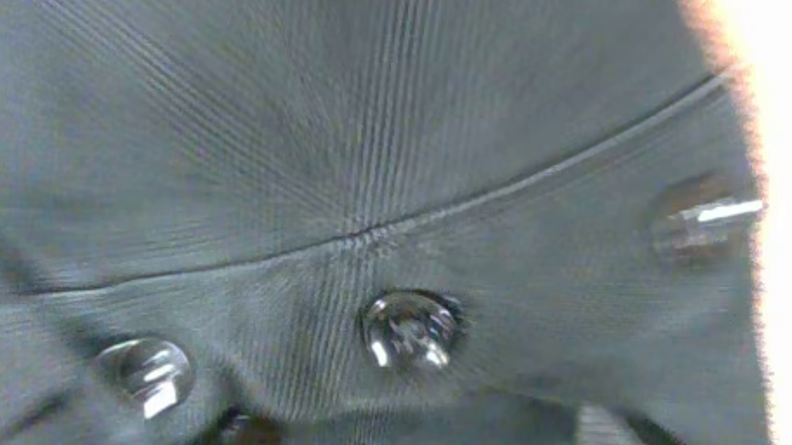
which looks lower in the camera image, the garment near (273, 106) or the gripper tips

the gripper tips

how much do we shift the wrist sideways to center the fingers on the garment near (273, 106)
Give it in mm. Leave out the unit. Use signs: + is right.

-42

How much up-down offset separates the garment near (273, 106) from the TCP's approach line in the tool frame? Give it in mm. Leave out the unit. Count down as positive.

-36

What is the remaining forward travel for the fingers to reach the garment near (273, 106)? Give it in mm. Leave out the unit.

64

